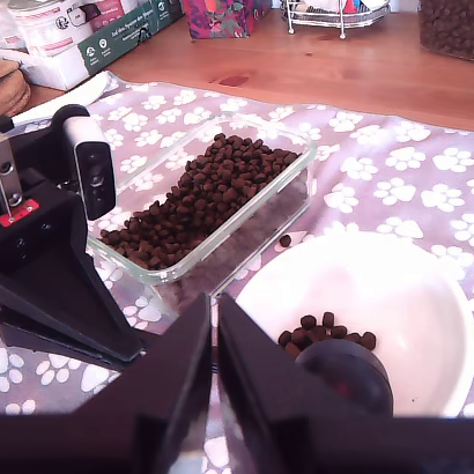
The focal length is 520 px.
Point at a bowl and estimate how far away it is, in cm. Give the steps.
Pixel: (380, 283)
Edges: (282, 254), (472, 371)
Apparent size = sqrt((472 - 282)^2 + (371 - 254)^2) = 223 px
Physical size: about 11.8 cm
Depth = focal length * physical size / apparent size = 520 * 11.8 / 223 = 27.5 cm
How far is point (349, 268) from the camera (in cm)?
30.0
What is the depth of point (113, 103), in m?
0.69
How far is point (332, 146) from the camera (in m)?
0.51
